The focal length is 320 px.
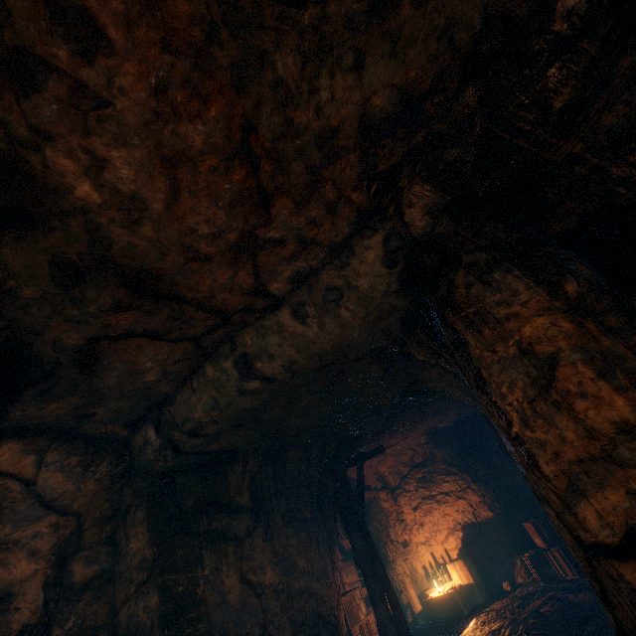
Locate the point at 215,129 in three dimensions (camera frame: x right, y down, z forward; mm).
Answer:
(-856, -1567, 2646)

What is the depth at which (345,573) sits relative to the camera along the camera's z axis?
12.0 metres

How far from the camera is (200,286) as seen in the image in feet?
12.6

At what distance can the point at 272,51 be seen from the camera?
238cm

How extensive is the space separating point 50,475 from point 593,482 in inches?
249

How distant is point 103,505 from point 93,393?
2136mm

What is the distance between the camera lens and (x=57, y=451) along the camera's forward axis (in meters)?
4.64

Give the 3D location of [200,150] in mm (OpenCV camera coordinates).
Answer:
(-1010, -1437, 2729)

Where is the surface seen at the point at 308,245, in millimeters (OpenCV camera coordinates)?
(-115, -874, 3857)

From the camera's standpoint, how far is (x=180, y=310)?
4.04 metres

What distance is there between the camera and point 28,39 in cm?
195

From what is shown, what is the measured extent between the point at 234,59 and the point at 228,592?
6940 mm

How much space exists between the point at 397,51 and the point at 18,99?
281 centimetres

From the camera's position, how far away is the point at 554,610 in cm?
630

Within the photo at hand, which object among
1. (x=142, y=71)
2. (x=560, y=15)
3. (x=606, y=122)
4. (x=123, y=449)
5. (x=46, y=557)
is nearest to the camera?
(x=142, y=71)

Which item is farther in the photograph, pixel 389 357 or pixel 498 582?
pixel 498 582

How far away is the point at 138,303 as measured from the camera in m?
3.74

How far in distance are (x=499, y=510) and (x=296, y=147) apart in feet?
39.1

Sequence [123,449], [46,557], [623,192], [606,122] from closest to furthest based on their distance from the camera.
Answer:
[606,122], [623,192], [46,557], [123,449]

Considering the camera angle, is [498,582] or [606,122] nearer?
[606,122]

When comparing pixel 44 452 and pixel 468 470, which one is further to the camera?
pixel 468 470

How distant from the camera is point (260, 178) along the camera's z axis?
10.1 feet

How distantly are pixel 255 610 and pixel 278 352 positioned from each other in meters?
4.46
